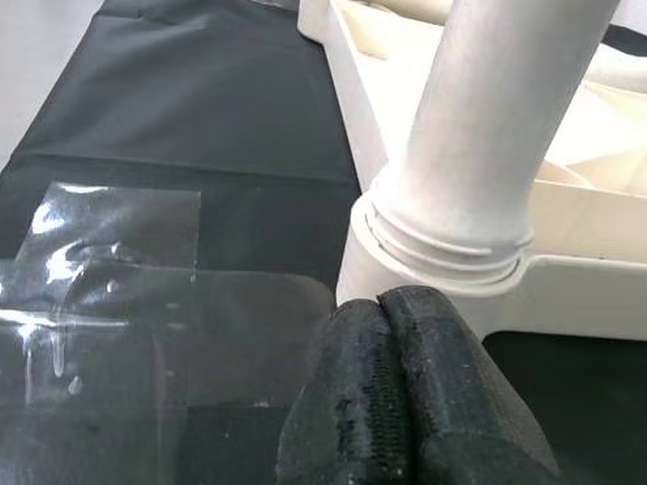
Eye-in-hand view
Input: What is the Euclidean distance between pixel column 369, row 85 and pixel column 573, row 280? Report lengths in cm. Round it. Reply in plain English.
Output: Going straight from pixel column 369, row 85 to pixel column 573, row 280 covers 14 centimetres.
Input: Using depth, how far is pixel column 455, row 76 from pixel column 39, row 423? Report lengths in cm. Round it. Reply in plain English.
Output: The straight-line distance between pixel column 455, row 76 and pixel column 39, row 423 is 15 centimetres.
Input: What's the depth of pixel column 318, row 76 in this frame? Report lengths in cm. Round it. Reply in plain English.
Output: From where the picture was taken, pixel column 318, row 76 is about 37 centimetres away.
